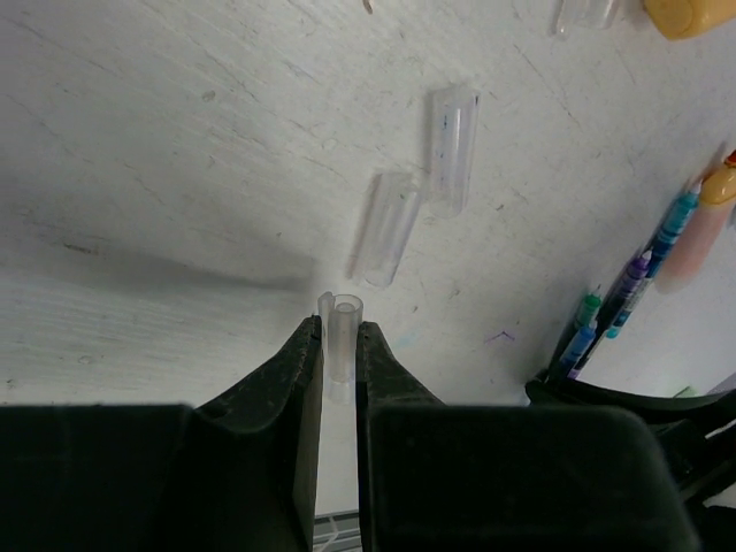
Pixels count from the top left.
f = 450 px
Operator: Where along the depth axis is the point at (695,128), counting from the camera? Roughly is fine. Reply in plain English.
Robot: It's roughly 19 centimetres from the lens.
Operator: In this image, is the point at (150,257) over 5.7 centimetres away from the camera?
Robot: yes
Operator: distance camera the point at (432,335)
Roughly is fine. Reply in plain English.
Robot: 22 centimetres.
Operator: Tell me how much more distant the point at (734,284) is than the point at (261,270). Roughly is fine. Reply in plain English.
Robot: Depth difference is 21 centimetres.
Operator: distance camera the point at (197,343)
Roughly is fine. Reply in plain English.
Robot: The depth is 16 centimetres.
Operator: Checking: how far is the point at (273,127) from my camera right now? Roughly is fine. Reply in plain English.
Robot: Maybe 12 centimetres.
